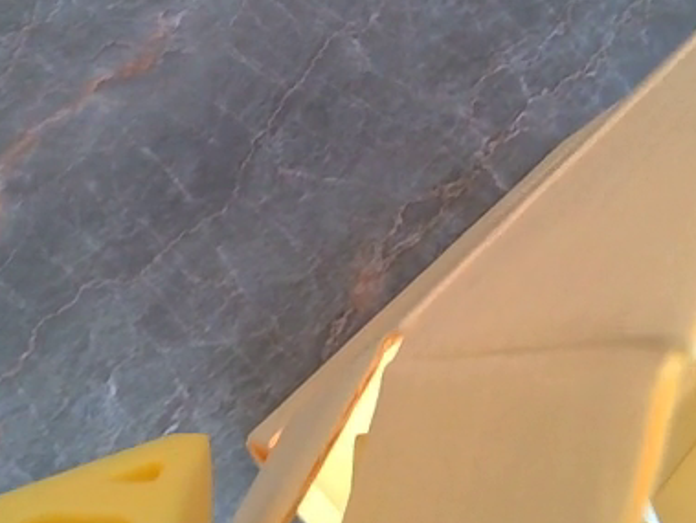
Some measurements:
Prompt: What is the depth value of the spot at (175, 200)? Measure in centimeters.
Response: 21.2

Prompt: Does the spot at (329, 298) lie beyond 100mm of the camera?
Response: Yes.

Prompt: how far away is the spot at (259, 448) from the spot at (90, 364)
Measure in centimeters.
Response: 5.2

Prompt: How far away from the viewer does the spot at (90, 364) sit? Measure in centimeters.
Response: 19.6

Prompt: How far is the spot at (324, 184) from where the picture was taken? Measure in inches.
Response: 9.0

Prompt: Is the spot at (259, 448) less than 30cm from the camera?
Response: Yes.

